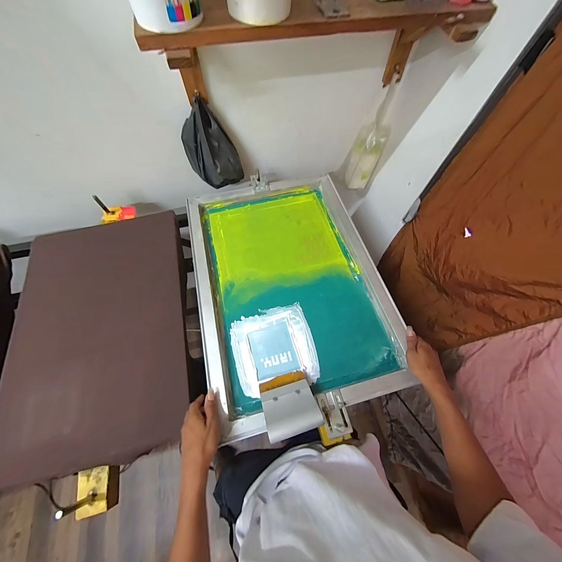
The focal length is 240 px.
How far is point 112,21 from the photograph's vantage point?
0.618 metres

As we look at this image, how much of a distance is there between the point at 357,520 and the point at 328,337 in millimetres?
348

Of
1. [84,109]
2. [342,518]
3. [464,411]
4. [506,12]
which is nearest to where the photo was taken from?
[342,518]

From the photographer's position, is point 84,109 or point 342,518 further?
point 84,109

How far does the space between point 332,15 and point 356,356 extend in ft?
2.145

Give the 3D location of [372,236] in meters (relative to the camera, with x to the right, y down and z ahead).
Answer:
(0.398, -0.196, 1.055)

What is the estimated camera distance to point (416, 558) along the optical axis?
8.09 inches

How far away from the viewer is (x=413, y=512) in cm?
104.9

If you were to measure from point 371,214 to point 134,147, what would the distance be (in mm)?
931

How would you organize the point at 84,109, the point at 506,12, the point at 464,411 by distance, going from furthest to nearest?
the point at 84,109 → the point at 464,411 → the point at 506,12

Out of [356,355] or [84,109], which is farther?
[84,109]

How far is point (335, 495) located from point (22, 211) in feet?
4.151

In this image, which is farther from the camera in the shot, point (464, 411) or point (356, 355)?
point (464, 411)

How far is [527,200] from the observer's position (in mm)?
477

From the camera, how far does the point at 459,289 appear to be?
26.14 inches

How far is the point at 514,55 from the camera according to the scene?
445 millimetres

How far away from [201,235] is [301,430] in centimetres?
54.3

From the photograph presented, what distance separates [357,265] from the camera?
0.670 metres

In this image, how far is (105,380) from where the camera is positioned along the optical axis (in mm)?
530

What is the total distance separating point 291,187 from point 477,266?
563 mm

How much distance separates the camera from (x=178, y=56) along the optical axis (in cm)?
39.5

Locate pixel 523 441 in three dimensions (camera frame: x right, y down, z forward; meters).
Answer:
(0.491, 0.324, 0.488)

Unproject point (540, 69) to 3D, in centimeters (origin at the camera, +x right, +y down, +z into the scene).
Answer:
(44.2, -36.0, 41.2)
